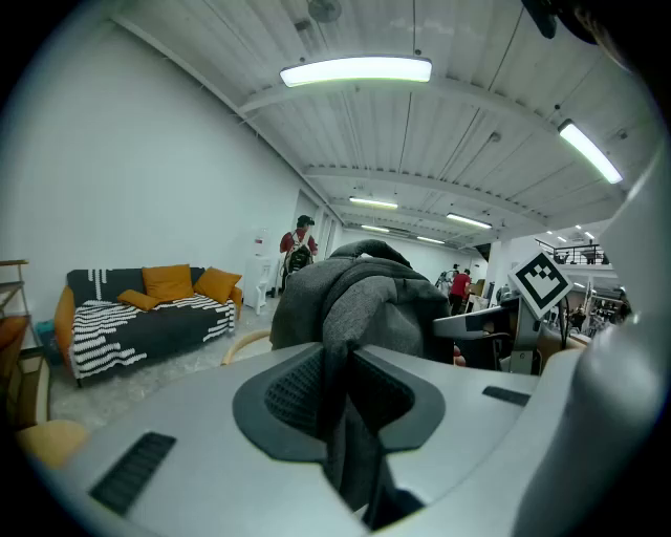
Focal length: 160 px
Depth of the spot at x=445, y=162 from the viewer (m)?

Close to 2.15m.

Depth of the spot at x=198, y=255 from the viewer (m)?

Close to 1.71m.

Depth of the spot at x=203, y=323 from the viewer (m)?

Close to 1.28m.

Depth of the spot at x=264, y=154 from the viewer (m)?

Close to 2.38m.

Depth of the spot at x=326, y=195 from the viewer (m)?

Close to 5.16m.

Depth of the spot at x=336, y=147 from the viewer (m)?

Close to 2.56m.

